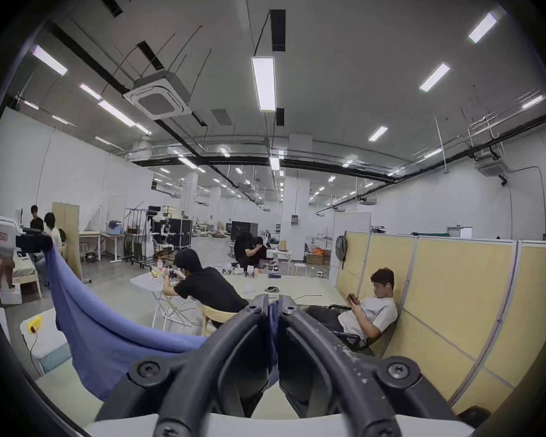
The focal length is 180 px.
How far off is point (368, 245) from whoever took this picture?

2.15 metres.

Is the gap between the camera and point (421, 271) smaller than 0.6 metres? Answer yes or no.

No.

Report the depth value at point (324, 155).

6.31 metres.

From the camera, how far is point (191, 174)?

7.33 metres.

Estimate, in the real 3D scene, the distance from point (156, 247) to point (421, 271).

6.22 metres.

distance point (324, 155) and point (212, 110)

4.52 metres.

What is the distance between the camera and point (156, 247)?

4.77 metres.

